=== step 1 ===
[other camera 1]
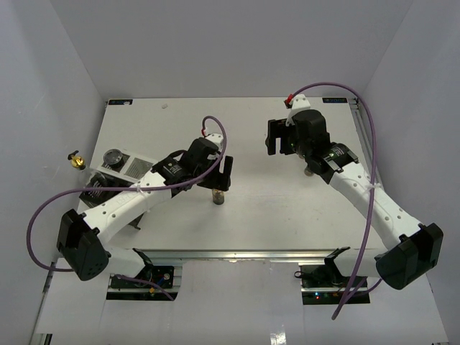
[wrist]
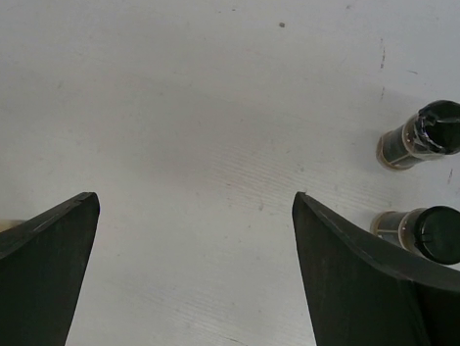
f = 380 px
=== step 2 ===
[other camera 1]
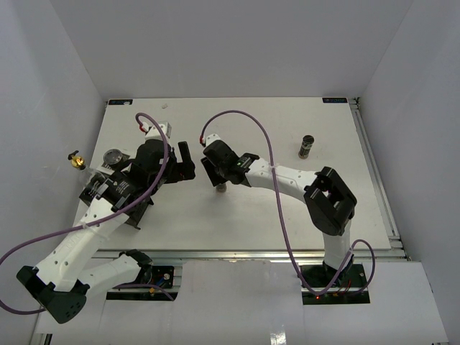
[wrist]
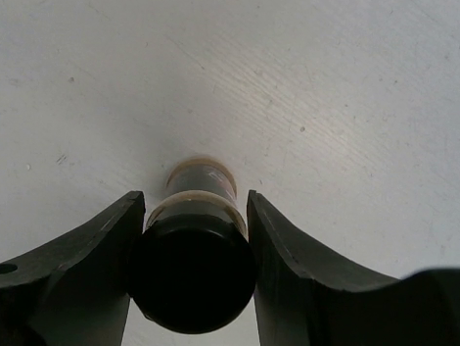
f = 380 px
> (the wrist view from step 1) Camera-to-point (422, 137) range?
28.8 centimetres from the camera.
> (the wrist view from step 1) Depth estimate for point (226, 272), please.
Roughly 38.1 centimetres.
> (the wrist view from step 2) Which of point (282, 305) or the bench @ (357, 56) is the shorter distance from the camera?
Point (282, 305).
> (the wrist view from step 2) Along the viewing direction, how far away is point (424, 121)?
Point (424, 121) sits about 22.6 centimetres away.
